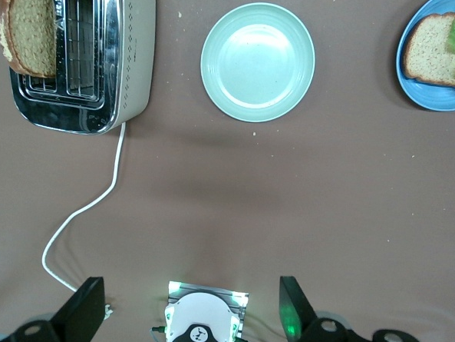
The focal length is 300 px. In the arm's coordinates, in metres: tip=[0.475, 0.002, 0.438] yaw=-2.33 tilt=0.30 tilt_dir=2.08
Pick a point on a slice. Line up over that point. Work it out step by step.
Slice: at (24, 5)
Going straight down, the gripper lands at: (227, 117)
Offset right in the image: about -0.229 m
Offset up in the image: about 0.173 m
Image right, in the arm's axes = (cos(yaw), sin(yaw)) = (cos(-2.33), sin(-2.33)) = (-0.688, -0.725)
Image up, in the arm's axes = (-sin(yaw), cos(yaw)) = (0.725, -0.688)
Move = offset right * image right + offset up * image up = -0.229 * (-0.688, -0.725) + 0.173 * (0.725, -0.688) = (0.283, 0.047) m
New position = tip + move = (0.475, 0.002) + (0.283, 0.047) = (0.758, 0.049) m
Distance to move = sqrt(0.283^2 + 0.047^2) = 0.287 m
Lined up to begin with (within 0.02 m)? 0.287 >= 0.02, so no
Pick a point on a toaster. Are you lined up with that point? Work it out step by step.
Toaster: at (99, 89)
Going straight down, the gripper lands at: (227, 117)
Offset right in the image: about -0.164 m
Offset up in the image: about 0.075 m
Image right, in the arm's axes = (cos(yaw), sin(yaw)) = (cos(-2.33), sin(-2.33)) = (-0.688, -0.725)
Image up, in the arm's axes = (-sin(yaw), cos(yaw)) = (0.725, -0.688)
Move = offset right * image right + offset up * image up = -0.164 * (-0.688, -0.725) + 0.075 * (0.725, -0.688) = (0.167, 0.067) m
New position = tip + move = (0.475, 0.002) + (0.167, 0.067) = (0.642, 0.069) m
Distance to move = sqrt(0.167^2 + 0.067^2) = 0.180 m
Lined up (within 0.02 m)? 0.180 >= 0.02, so no
